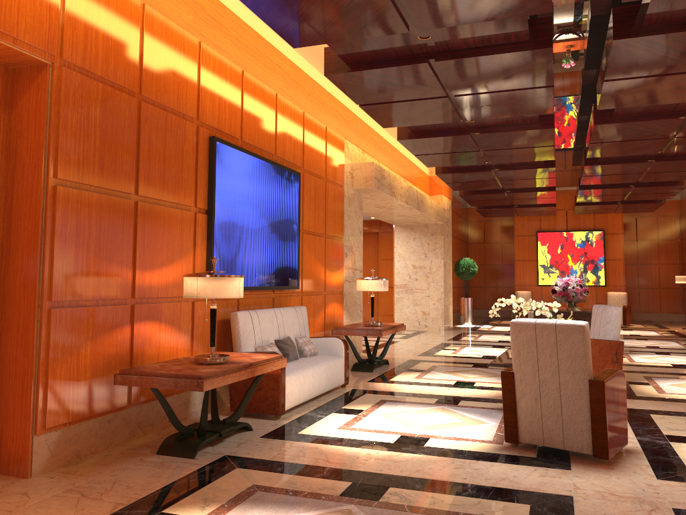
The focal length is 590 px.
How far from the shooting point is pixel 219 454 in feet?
13.8

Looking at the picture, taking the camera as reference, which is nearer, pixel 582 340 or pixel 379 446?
pixel 582 340

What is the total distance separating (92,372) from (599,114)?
674 centimetres

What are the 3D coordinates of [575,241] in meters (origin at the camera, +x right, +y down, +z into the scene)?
(7.27, 0.23, 18.55)

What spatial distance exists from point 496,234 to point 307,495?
1913 cm

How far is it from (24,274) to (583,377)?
12.4 ft

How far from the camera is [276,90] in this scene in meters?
7.02

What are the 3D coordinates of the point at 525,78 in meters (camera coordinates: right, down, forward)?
(1.84, -1.57, 5.99)

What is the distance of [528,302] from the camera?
5.64m

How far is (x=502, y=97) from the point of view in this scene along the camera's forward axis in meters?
6.62

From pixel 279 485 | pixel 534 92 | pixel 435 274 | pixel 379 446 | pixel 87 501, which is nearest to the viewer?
pixel 87 501

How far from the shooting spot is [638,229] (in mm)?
20012

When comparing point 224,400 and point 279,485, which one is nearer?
point 279,485

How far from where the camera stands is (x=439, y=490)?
3.50 m

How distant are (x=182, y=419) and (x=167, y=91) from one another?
2823 mm

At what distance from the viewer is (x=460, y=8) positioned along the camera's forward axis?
4.47 metres

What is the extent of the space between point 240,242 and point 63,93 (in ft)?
8.03

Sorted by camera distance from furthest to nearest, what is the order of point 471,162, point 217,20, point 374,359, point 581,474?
point 471,162, point 374,359, point 217,20, point 581,474

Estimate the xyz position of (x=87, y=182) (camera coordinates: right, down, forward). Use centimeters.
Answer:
(-178, -35, 413)

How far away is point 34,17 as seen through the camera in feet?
12.3

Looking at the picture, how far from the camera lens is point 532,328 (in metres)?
4.26

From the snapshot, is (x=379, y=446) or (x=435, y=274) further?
(x=435, y=274)

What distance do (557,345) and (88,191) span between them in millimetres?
3456
